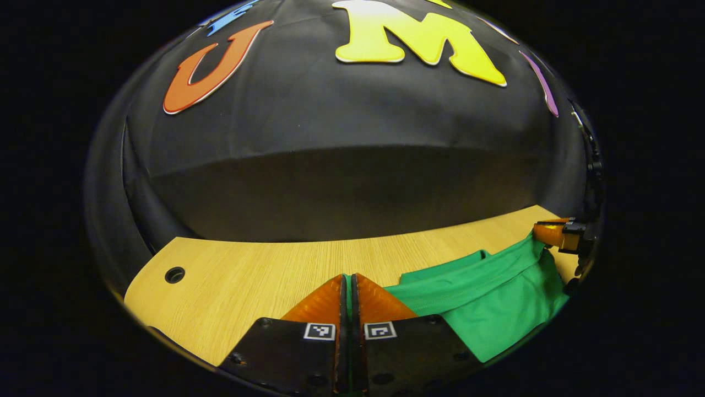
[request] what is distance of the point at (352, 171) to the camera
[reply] Looks like 21.5 centimeters.
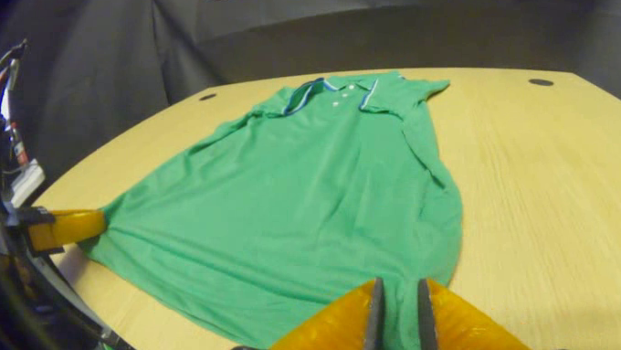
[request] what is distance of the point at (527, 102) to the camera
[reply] Looks like 35.5 centimeters.
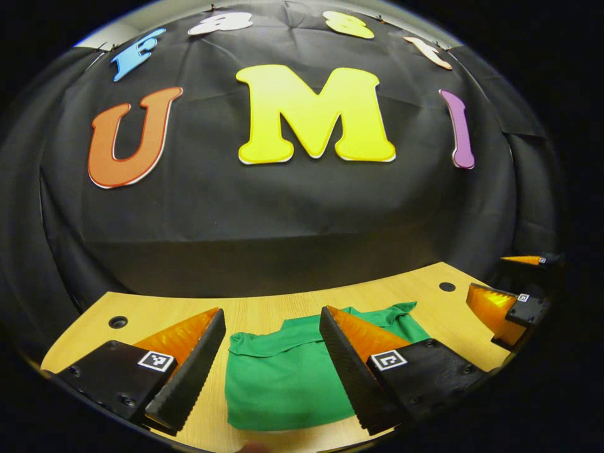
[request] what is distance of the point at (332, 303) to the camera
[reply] Looks like 39.4 centimeters.
